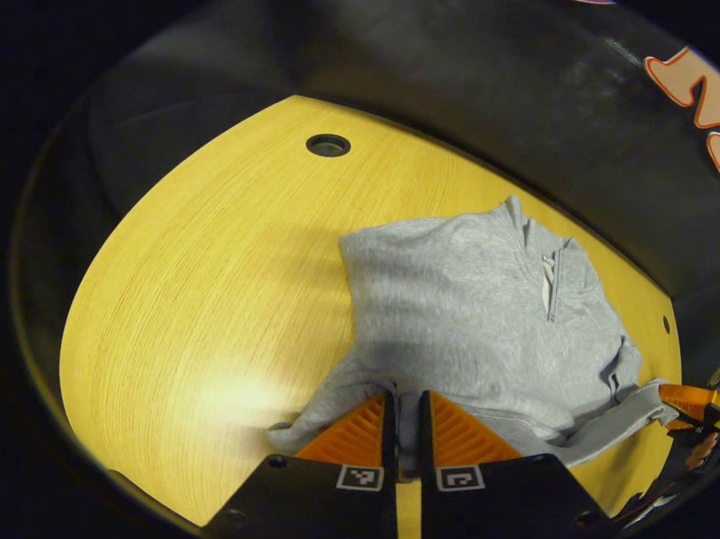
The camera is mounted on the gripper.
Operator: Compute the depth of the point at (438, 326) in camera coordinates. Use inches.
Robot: 7.1 inches.
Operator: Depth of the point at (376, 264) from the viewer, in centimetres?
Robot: 20.2 centimetres.
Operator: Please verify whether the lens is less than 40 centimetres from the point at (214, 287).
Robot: Yes.
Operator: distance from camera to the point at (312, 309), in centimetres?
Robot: 19.4 centimetres.
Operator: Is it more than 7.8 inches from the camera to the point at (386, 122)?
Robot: Yes.
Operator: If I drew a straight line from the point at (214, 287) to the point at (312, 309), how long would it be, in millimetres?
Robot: 80 millimetres.
